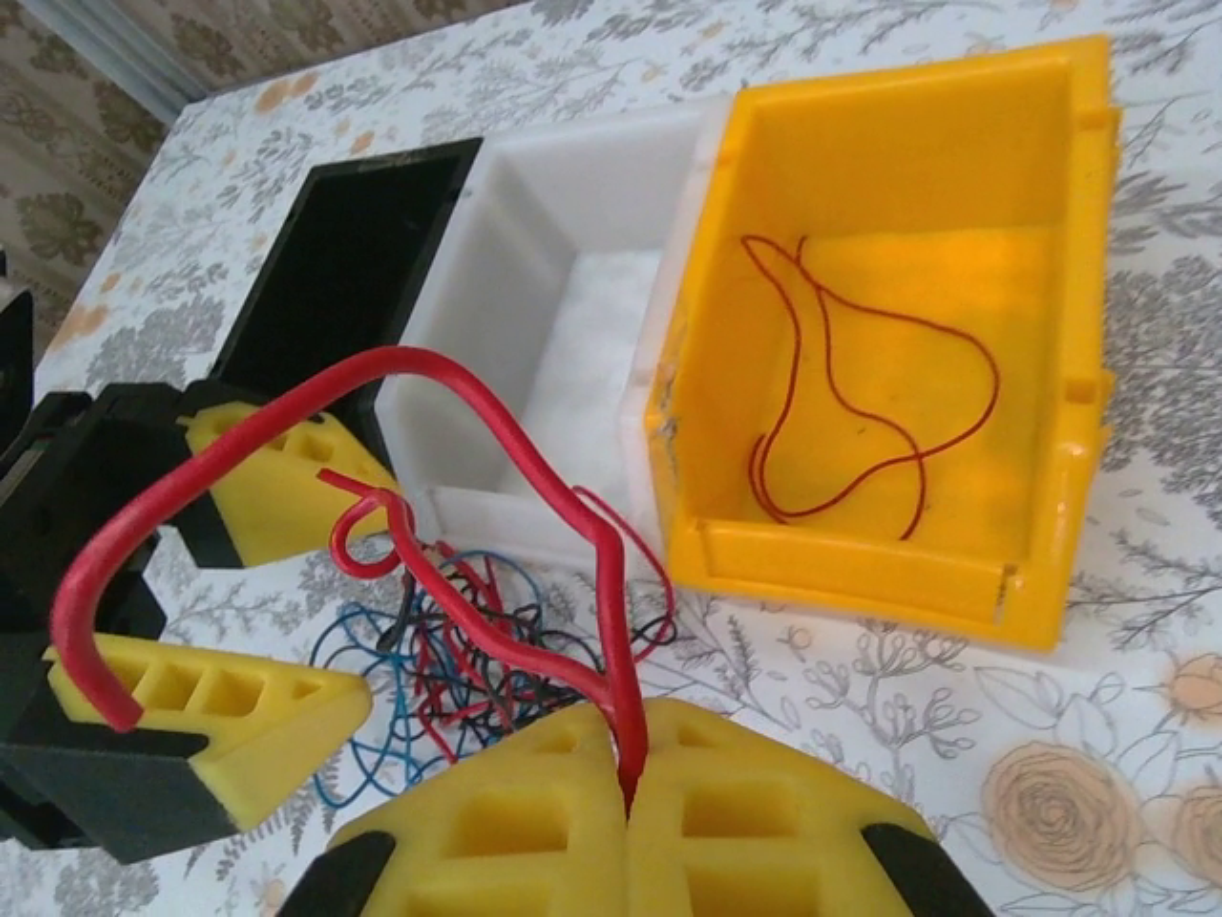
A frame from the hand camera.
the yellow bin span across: 4.9 inches
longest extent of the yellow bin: 7.1 inches
